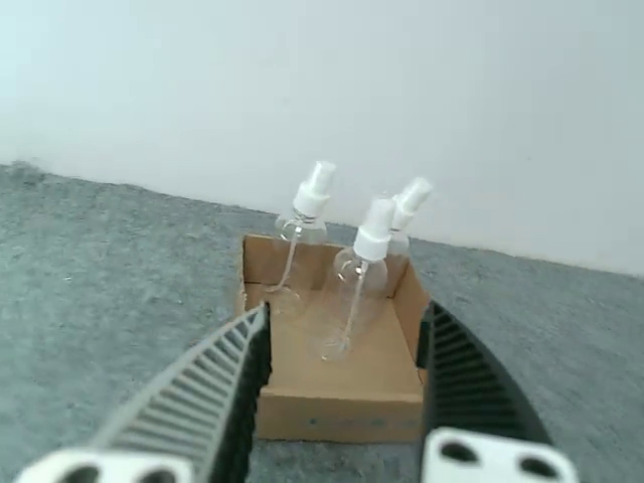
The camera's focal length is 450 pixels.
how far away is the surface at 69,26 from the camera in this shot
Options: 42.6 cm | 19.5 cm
42.6 cm
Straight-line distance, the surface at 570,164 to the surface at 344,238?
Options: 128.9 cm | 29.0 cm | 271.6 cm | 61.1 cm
29.0 cm
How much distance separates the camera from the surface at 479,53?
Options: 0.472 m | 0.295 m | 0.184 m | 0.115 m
0.472 m
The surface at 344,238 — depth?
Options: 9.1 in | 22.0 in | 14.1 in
22.0 in
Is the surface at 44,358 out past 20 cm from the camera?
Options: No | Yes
Yes
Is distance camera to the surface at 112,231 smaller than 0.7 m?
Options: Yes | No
Yes
